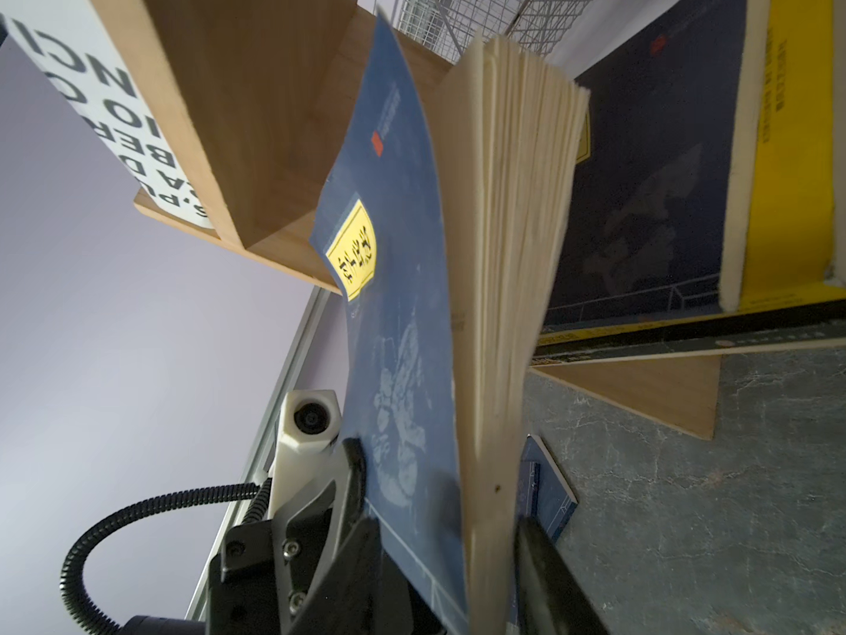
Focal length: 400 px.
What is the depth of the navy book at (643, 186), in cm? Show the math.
Real size: about 14.1 cm
Edge pixels: (631, 322), (660, 15)
Size in the image = sqrt((660 - 631)^2 + (322 - 15)^2) = 308 px
Depth = focal length * real size / size in the image = 400 * 14.1 / 308 = 18.3 cm
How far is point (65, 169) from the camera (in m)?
0.615
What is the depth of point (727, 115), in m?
0.143
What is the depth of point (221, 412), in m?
0.640
